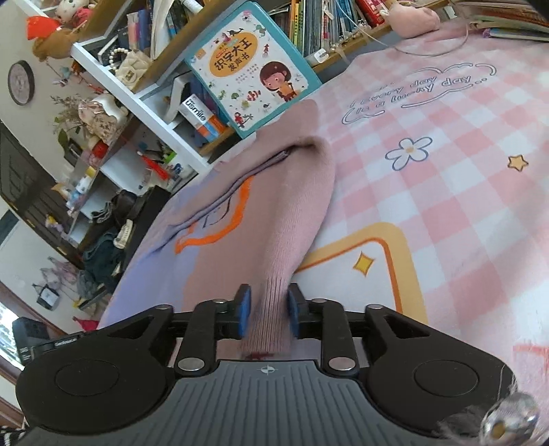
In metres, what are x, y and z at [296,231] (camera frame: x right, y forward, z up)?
(0.020, 0.166, -0.001)

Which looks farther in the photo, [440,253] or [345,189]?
[345,189]

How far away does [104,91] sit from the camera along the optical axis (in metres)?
0.607

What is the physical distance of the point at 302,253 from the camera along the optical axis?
0.164 metres

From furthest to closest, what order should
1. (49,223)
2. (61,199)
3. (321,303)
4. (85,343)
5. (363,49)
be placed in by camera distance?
(49,223)
(61,199)
(363,49)
(321,303)
(85,343)

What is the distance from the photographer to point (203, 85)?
0.579 meters

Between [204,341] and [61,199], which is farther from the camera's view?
[61,199]

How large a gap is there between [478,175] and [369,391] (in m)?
0.149

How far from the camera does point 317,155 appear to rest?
218 mm

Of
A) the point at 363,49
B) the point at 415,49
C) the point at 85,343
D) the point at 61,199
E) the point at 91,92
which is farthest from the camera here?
the point at 61,199

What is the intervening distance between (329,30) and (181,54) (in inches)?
16.53

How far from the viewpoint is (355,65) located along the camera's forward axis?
0.421 metres

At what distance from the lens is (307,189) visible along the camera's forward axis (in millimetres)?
189

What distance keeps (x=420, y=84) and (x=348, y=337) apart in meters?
0.300

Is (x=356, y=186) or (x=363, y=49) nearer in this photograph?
(x=356, y=186)

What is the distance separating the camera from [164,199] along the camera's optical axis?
85.1 centimetres

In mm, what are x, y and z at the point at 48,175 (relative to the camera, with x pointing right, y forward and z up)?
(-1527, 1288, 375)

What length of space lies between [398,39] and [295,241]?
532 millimetres

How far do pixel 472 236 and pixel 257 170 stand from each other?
0.812 ft

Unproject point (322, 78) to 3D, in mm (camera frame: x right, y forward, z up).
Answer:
(129, 509, 349)

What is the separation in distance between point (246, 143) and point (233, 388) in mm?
569

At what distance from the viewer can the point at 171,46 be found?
48.9 centimetres

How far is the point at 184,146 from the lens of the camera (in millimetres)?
688
